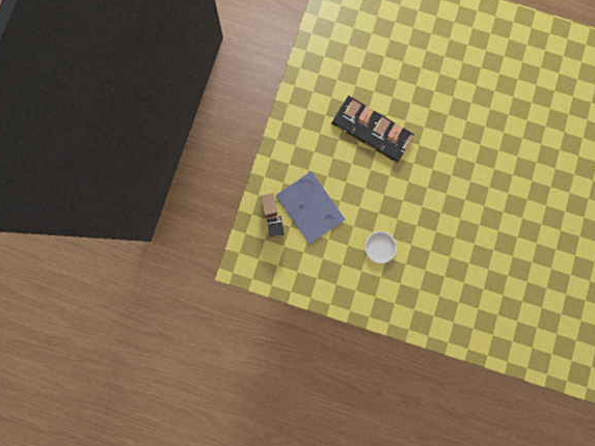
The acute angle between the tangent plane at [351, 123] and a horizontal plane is 1°.
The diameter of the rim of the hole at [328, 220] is 2.5cm.
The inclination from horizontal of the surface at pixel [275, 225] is 0°.
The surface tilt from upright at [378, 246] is 90°.
